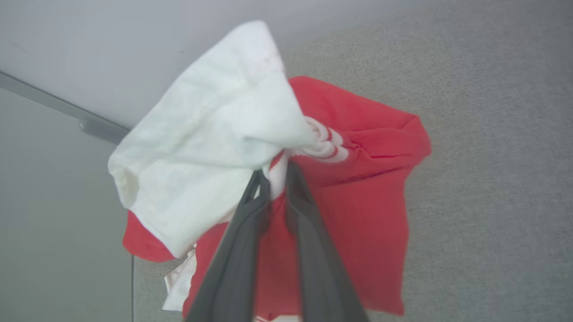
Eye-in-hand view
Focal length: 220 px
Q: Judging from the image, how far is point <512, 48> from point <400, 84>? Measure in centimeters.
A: 10.6 centimeters
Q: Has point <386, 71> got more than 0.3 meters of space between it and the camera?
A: no
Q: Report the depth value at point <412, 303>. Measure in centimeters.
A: 15.4 centimeters
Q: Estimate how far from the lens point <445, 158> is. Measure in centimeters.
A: 17.3 centimeters
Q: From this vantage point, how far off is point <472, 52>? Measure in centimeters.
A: 19.6 centimeters
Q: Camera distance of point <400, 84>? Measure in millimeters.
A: 203 millimeters
